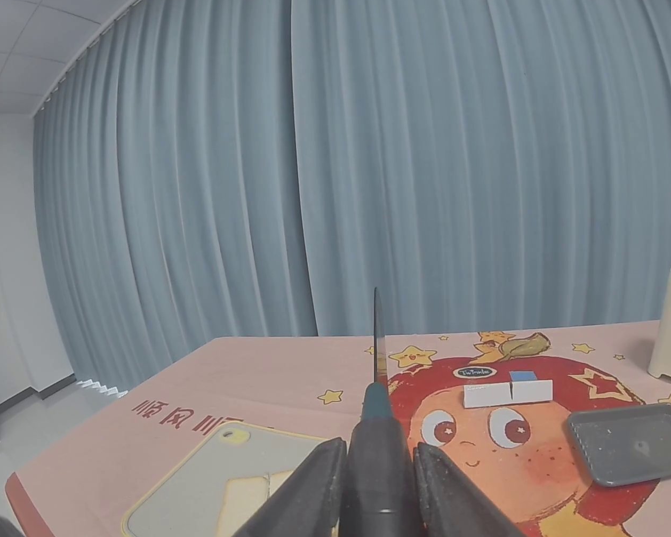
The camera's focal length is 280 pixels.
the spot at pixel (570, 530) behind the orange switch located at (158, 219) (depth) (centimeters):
no orange switch in this image
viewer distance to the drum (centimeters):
no drum in this image
